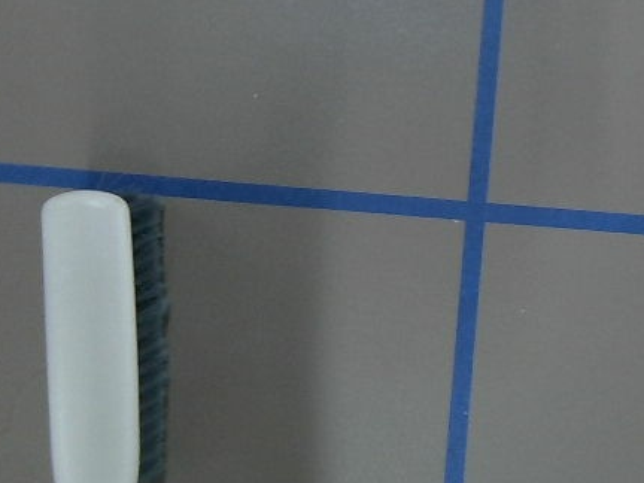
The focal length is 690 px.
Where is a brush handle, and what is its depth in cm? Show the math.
Pixel: (88, 243)
Endpoints: (50, 405), (138, 401)
Apparent size = √((138 - 50)² + (405 - 401)²) = 88 px
True size ≈ 3.7 cm
Distance from the camera = focal length · true size / apparent size = 690 · 3.7 / 88 = 29.0 cm
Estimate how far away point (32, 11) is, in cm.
34.6
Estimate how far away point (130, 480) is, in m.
0.306
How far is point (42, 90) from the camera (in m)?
0.347
